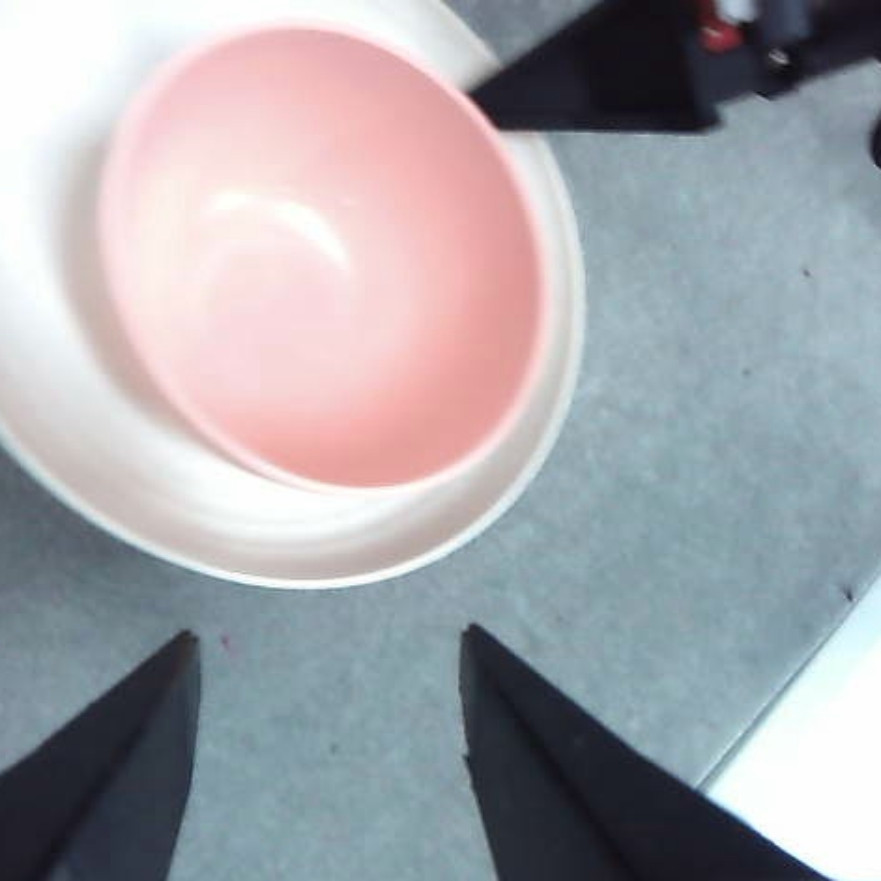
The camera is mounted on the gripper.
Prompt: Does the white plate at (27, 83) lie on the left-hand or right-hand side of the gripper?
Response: left

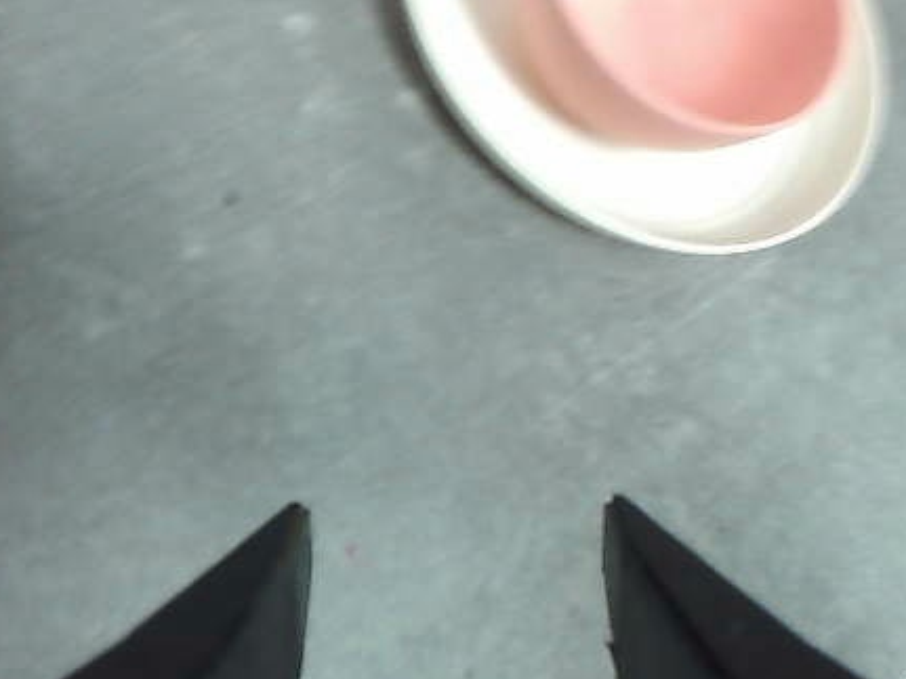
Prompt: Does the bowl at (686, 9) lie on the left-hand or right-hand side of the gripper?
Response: right

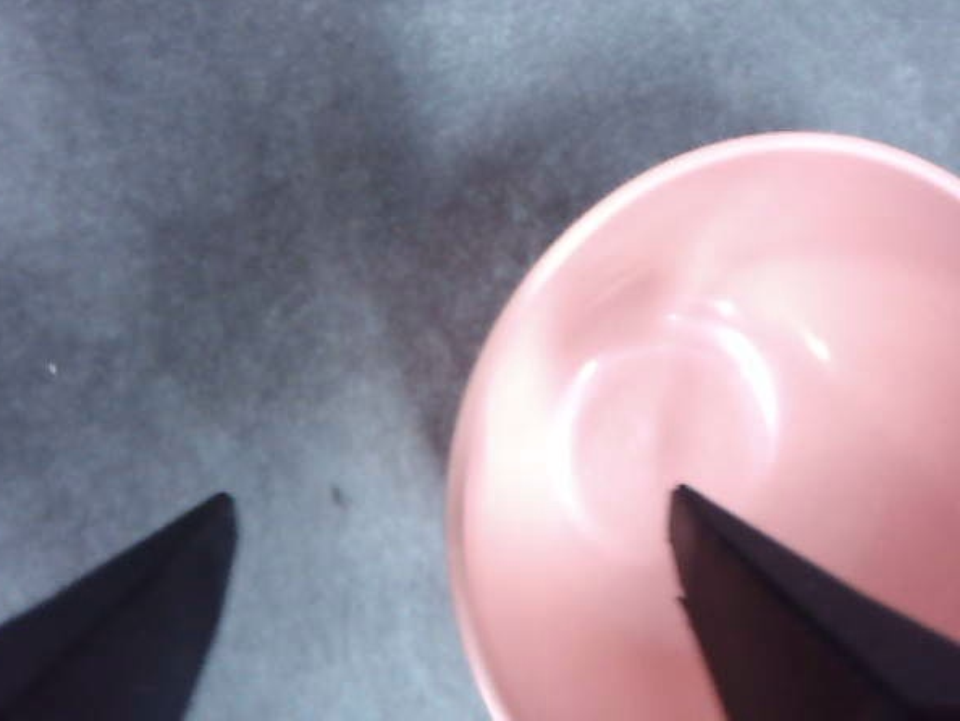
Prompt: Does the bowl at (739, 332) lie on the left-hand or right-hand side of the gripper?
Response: right

